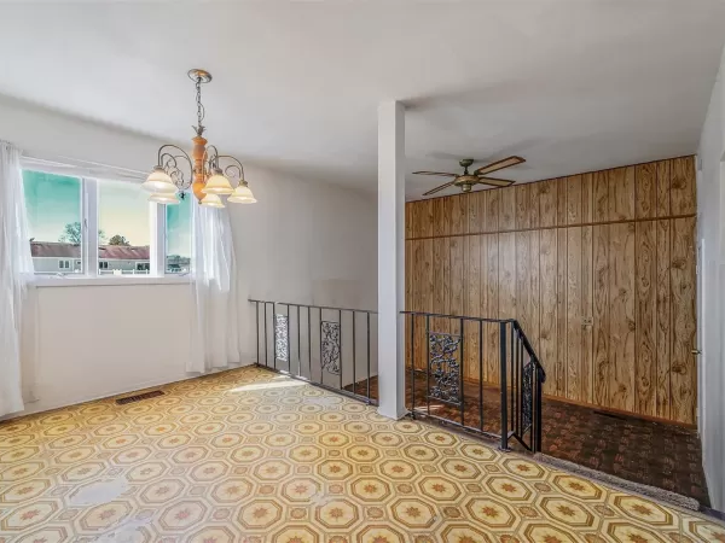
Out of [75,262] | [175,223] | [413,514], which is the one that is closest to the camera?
[413,514]

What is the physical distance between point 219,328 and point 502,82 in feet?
11.7

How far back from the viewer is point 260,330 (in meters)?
4.40

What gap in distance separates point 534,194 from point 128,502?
578 centimetres

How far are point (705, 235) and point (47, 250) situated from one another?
594 centimetres

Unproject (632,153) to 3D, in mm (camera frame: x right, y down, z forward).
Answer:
(3058, -1352, 4313)

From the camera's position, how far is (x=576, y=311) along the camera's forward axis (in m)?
5.10

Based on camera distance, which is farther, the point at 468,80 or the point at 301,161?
the point at 301,161

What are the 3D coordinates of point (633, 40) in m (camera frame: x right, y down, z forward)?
(1.55, -1.34, 2.17)

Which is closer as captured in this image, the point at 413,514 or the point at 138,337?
the point at 413,514

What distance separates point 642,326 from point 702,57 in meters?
3.41

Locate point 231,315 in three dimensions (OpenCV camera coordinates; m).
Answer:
(-1.56, 0.52, 3.97)

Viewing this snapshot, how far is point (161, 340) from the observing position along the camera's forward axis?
3479 millimetres

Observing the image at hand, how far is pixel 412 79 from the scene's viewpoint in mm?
2504

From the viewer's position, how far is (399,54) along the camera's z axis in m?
2.21

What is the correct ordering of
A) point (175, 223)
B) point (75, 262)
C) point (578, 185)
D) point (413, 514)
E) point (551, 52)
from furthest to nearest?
point (578, 185) > point (175, 223) > point (75, 262) > point (551, 52) > point (413, 514)

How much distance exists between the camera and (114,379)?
124 inches

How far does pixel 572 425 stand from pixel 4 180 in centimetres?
634

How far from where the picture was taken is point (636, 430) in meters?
4.46

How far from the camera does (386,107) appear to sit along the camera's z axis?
2846mm

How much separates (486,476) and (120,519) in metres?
1.94

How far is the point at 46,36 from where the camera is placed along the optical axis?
1.87 metres

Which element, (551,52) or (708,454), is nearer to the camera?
(551,52)
